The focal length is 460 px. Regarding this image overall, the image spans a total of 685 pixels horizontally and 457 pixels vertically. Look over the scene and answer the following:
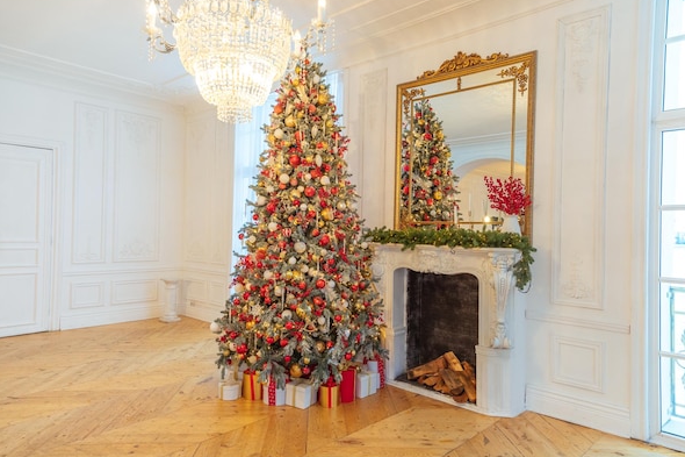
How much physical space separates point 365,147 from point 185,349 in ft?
9.70

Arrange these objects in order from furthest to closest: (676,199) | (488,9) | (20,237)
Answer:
(20,237) → (488,9) → (676,199)

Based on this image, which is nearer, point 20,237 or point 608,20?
point 608,20

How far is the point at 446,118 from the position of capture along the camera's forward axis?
13.1 feet

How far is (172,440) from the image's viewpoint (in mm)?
2916

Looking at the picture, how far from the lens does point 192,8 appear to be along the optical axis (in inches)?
111

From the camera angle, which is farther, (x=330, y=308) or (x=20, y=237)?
(x=20, y=237)

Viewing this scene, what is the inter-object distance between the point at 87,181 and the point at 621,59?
614cm

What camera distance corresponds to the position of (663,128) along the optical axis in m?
3.05

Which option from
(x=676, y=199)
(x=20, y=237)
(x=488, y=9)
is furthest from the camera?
(x=20, y=237)

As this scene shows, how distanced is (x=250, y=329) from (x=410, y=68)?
109 inches

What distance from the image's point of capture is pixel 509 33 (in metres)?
3.69

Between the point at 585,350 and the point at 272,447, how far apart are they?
7.37 feet

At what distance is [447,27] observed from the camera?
158 inches

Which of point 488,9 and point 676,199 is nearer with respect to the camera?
point 676,199

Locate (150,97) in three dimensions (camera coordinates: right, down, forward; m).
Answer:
(-2.77, -1.89, 6.63)

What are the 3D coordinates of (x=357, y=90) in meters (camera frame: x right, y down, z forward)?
(0.15, -1.44, 4.79)

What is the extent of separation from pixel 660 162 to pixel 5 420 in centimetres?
475

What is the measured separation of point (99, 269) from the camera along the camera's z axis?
6.30m

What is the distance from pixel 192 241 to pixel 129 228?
880 mm

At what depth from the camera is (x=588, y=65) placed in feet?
10.8

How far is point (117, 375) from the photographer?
13.8ft

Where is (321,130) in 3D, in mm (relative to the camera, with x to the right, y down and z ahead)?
(-175, -794, 3752)
